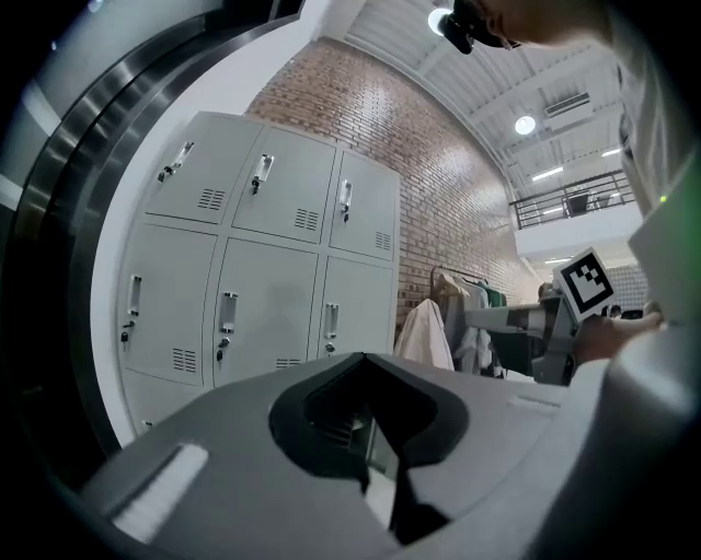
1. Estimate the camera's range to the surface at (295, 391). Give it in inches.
2.4 inches
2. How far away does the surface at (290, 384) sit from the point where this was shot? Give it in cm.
6.5 centimetres
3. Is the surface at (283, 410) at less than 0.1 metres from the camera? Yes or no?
yes
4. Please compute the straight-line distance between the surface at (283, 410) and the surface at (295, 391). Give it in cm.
1.2 centimetres
